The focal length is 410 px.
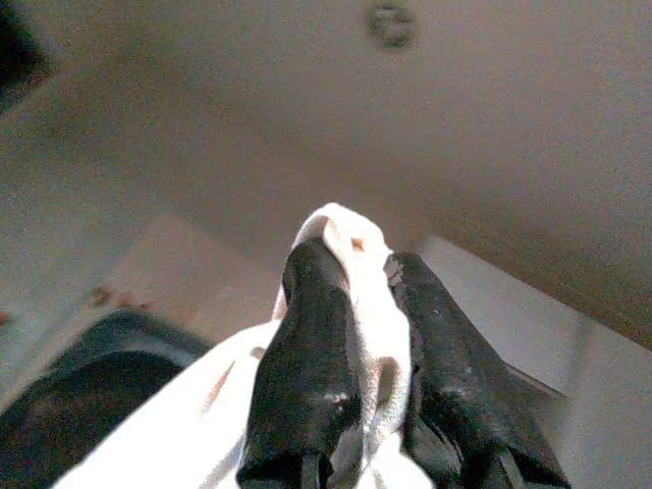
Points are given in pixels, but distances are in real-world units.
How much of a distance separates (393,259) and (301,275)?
2.2cm

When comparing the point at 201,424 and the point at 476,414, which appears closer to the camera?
the point at 476,414

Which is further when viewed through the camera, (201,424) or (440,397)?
(201,424)

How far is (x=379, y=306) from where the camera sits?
0.071m

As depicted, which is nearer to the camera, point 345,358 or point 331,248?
point 345,358

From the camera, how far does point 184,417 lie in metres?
0.080

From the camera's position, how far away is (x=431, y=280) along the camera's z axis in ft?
0.250

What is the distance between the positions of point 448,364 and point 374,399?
0.012m

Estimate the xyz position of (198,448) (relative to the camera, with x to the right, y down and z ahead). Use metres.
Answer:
(-0.023, 0.037, 0.073)

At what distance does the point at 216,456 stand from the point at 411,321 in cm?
4.0

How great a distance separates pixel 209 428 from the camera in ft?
0.244

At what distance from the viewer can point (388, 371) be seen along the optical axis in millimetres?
62

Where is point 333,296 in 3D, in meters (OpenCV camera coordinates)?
(0.001, 0.010, 0.070)

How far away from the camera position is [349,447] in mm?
56

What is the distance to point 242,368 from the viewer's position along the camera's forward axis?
0.254 feet

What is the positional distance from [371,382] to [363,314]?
0.012 m

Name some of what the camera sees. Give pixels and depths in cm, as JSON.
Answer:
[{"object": "white garment", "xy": [356, 295], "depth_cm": 7.4}]

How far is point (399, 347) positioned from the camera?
63mm
